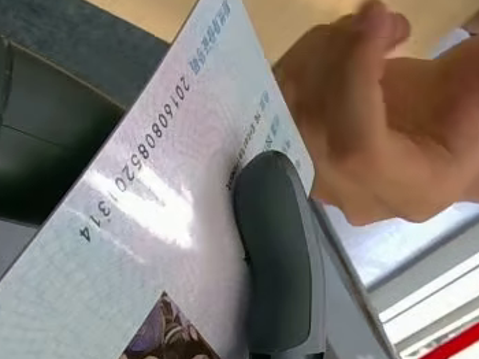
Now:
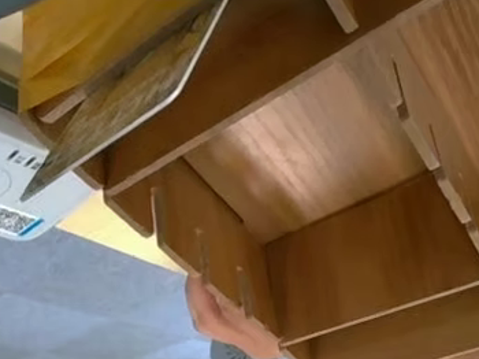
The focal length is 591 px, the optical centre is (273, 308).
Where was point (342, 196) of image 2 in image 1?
out of view
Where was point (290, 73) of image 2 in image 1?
out of view
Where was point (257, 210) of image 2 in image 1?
out of view
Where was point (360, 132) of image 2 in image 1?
out of view
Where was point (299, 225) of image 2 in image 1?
out of view
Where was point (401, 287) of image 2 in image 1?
out of view
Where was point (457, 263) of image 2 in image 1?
out of view
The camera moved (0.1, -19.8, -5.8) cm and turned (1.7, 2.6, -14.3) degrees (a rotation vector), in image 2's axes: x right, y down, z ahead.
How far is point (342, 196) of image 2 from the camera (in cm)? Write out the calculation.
Match in image 1: out of view, so can't triangulate
Estimated depth ~ 26.4 cm
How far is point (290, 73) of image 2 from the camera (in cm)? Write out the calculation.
Match in image 1: out of view, so can't triangulate
Estimated depth ~ 17.3 cm
